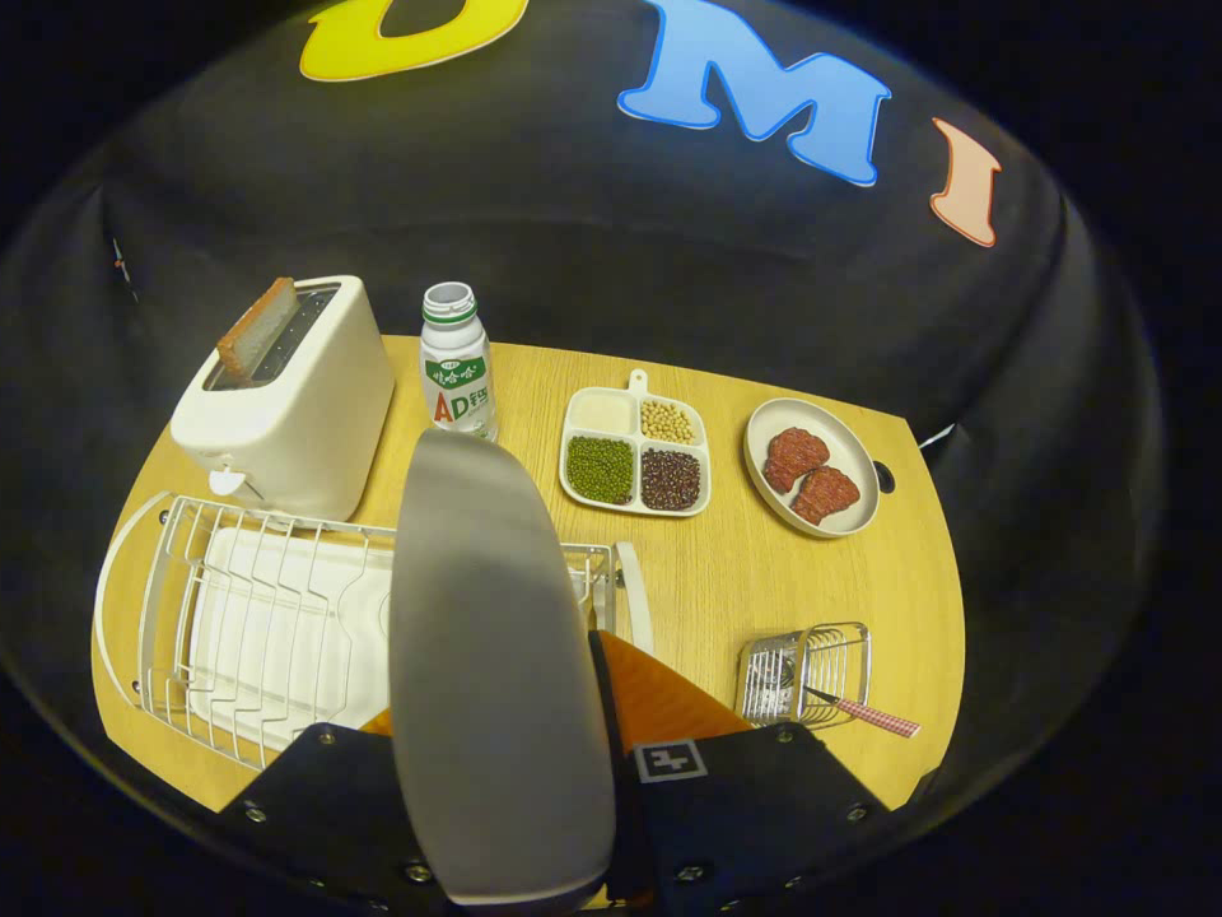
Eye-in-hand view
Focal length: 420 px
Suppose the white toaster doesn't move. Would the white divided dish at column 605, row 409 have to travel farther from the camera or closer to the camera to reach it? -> Closer.
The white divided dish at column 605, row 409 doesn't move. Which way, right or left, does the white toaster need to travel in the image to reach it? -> Right.
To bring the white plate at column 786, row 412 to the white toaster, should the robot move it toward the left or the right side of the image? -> Left.
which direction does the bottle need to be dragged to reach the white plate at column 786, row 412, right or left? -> Right.
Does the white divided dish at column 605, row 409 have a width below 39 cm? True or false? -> True.
